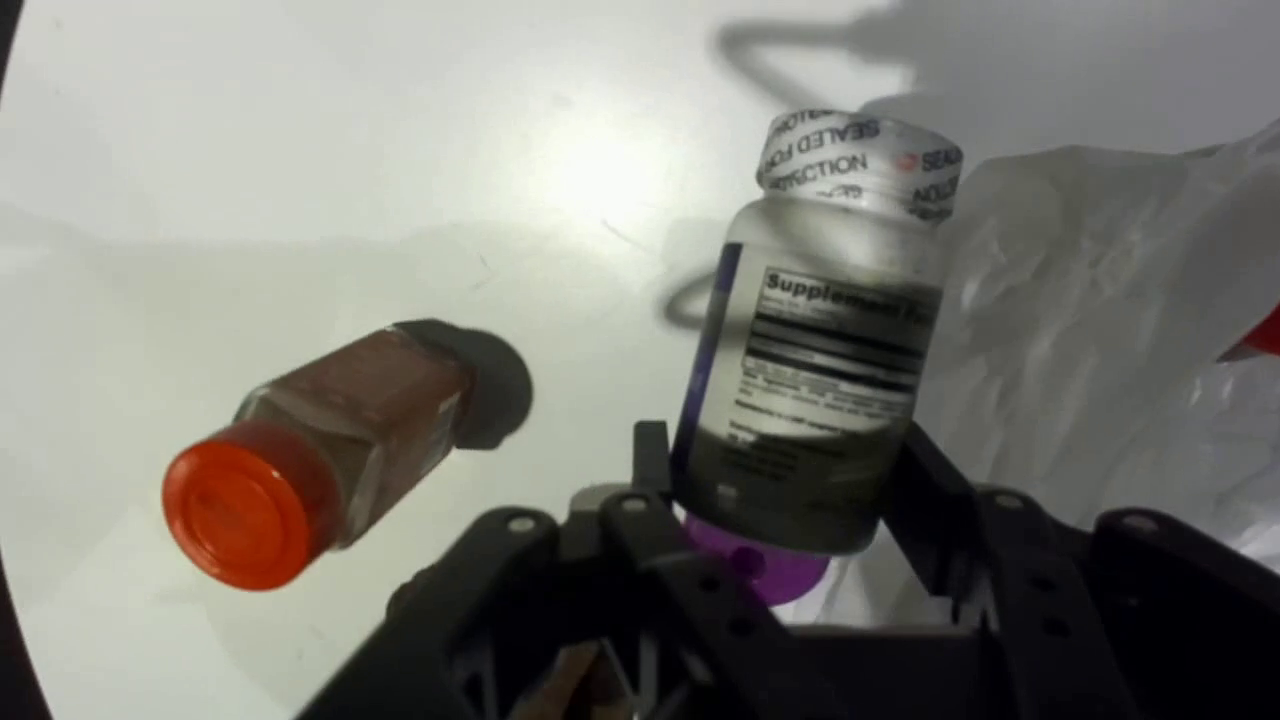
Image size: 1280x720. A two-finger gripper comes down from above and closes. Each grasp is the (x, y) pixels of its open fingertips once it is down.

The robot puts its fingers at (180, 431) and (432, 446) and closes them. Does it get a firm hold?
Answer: Yes

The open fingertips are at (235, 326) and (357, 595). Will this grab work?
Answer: Yes

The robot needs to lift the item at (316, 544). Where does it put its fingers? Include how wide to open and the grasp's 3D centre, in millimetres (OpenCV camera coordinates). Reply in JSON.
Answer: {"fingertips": [[208, 430], [409, 509]], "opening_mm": 66, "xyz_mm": [-99, 31, 216]}

